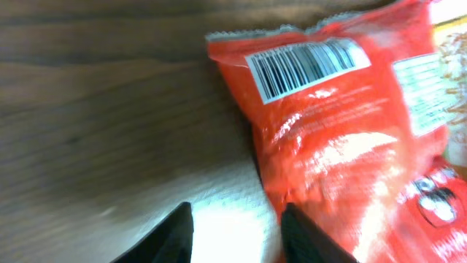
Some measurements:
[request] For alignment with the barcode at (292, 66), would you move the gripper left or right?
[reply] right
[request] The barcode at (292, 66) relative to the end effector axis, up/down, as seen from the wrist camera in inches? Roughly is fine.
[reply] up: 2 inches
